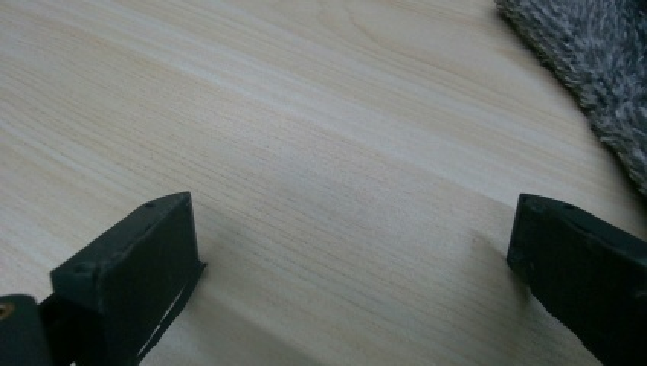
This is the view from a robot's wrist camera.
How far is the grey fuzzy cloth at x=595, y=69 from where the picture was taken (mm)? 118 mm, roughly.
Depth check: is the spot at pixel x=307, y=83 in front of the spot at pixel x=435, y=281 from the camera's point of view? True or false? False.
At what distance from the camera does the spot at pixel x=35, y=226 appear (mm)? Around 102 mm.
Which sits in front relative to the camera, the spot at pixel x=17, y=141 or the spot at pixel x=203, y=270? It's the spot at pixel x=203, y=270.
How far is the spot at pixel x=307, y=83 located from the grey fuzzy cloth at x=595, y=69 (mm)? approx 105 mm
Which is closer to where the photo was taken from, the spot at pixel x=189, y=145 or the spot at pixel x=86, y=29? The spot at pixel x=189, y=145 is nearer.
